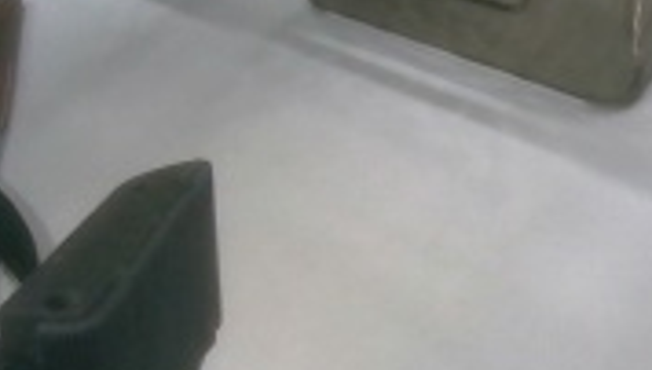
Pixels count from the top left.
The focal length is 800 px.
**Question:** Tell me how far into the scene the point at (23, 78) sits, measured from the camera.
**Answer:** 356 millimetres

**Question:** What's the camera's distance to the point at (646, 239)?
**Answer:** 221 millimetres

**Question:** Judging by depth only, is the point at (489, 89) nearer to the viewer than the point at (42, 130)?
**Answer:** yep

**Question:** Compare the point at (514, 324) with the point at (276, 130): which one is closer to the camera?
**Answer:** the point at (514, 324)

